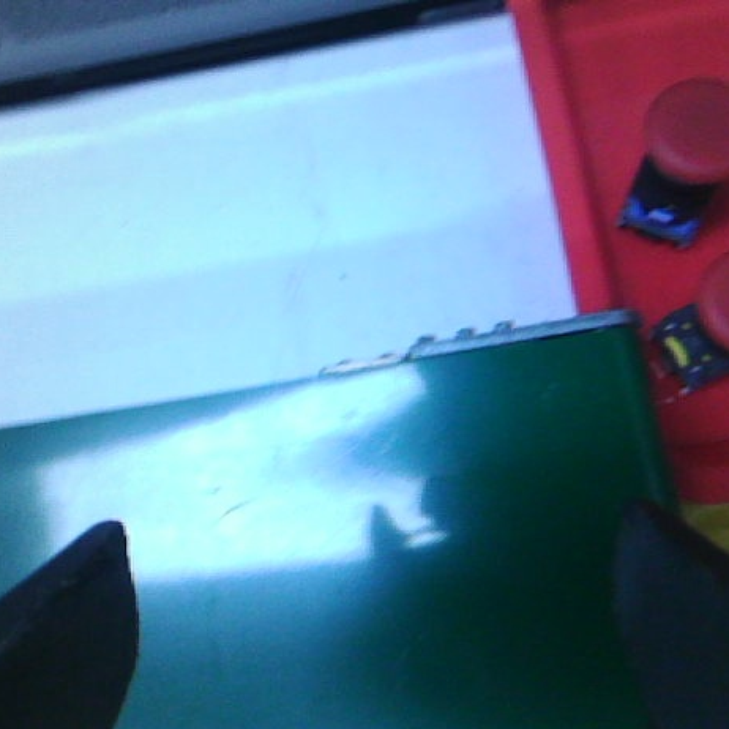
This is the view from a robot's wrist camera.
Only counting the approach direction, the red button at column 702, row 125 is forward of the fingertip plane by 17.6 cm.
To bring the jaws onto the red button at column 702, row 125 vertically in the wrist view, the gripper should travel 5.3 cm up.
Laterally, the red button at column 702, row 125 lies away from the gripper tips by 11.3 cm right.
